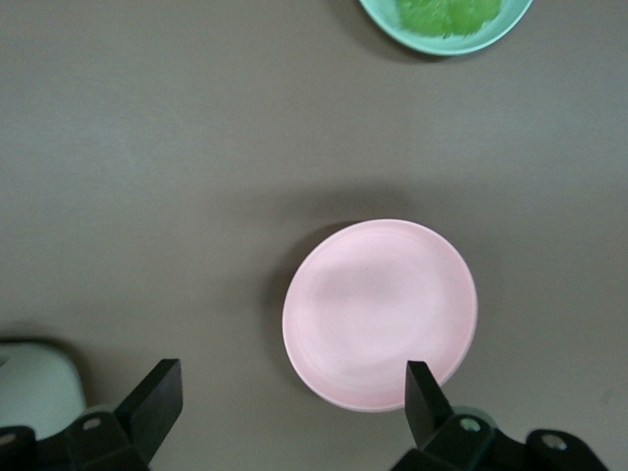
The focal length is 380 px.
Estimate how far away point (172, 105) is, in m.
0.334
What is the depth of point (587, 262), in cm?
44.7
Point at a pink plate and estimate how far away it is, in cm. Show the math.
Position in the image: (380, 298)
Opposite edges: (293, 363), (466, 264)
Size in the image = sqrt((466 - 293)^2 + (363 - 264)^2) = 199 px
True size ≈ 19.9 cm
Depth = focal length * true size / size in the image = 380 * 19.9 / 199 = 38.0 cm
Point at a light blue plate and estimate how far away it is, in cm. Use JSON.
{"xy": [469, 43], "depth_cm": 36.7}
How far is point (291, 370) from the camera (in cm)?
39.5
